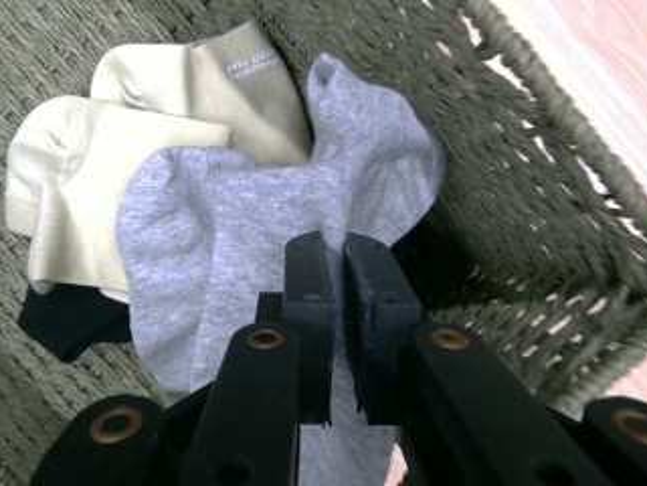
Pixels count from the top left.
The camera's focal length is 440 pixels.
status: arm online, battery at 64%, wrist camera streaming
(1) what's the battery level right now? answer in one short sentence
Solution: the battery is at 64%.
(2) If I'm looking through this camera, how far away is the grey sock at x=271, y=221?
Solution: 0.124 metres
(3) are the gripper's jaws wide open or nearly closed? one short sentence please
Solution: the gripper's jaws are nearly closed.
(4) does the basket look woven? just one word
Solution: yes
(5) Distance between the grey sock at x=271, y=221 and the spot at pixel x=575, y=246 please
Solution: 0.095 metres
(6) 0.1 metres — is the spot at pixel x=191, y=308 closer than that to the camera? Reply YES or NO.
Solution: NO
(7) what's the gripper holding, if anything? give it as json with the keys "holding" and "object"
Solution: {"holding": true, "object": "grey sock"}
